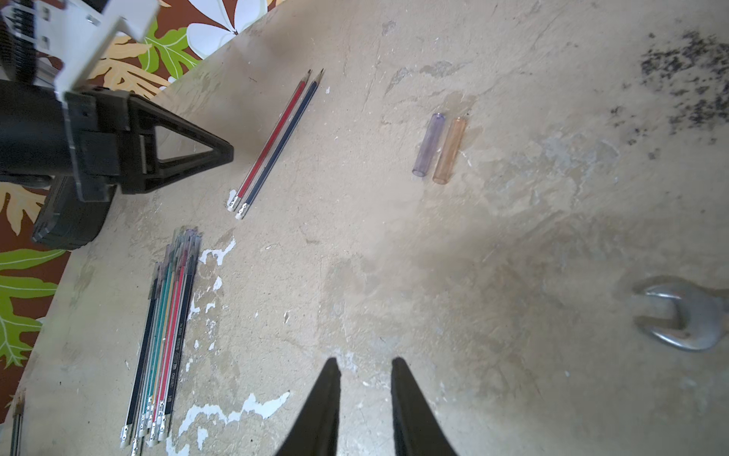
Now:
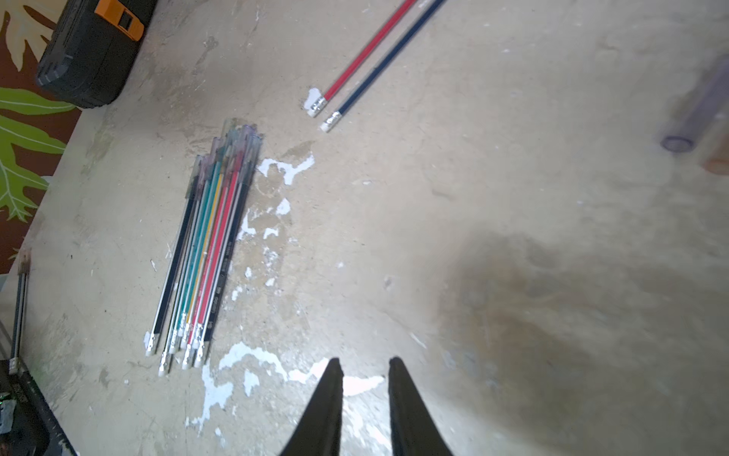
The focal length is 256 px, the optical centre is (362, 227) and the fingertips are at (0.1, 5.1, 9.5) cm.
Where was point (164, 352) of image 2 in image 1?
[135, 438]
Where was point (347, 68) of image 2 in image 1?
[252, 171]
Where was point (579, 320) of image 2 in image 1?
[393, 301]
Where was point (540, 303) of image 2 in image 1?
[371, 298]
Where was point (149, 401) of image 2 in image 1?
out of view
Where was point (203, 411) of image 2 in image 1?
out of view
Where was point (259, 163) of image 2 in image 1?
[200, 255]
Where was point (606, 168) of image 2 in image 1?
[393, 196]
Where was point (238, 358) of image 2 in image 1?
[192, 420]
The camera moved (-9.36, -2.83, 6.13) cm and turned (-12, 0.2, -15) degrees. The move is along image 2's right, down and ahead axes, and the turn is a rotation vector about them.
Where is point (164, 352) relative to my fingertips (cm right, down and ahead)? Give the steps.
Match in image 1: (135, 438)
Lens distortion: small, but non-square pixels can throw off triangulation
Depth ≈ 23.1 cm
Right of the camera ≈ -18.0 cm
Down from the camera ≈ 10.6 cm
Offset = (right, down, depth) - fingertips = (-18.0, 10.6, 23.1) - (0.1, 5.1, 9.5) = (-18.1, 5.5, 13.6) cm
Between the fingers? no
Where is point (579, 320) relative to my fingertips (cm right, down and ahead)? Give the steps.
Match in image 1: (393, 301)
Lens distortion: small
Without the rotation = (393, 301) rotated by (12, -0.2, 15) degrees = (378, 251)
Parallax in x = 378 - 579 = -201 px
Pixels from centre = 378 - 362 = 16 px
Depth = (focal length * move right - pixels from centre * move ahead) / parallax = (256 * (-9.36) - 16 * 6.13) / (-201) = (-2396.16 - 98.08) / (-201) = -2494.24 / (-201) = 12.4 cm
Right of the camera ≈ 10.5 cm
Down from the camera ≈ 4.2 cm
Offset = (right, down, depth) - fingertips = (10.5, 4.2, 12.4) - (0.1, 5.1, 9.5) = (10.4, -0.9, 2.9) cm
Between the fingers? no
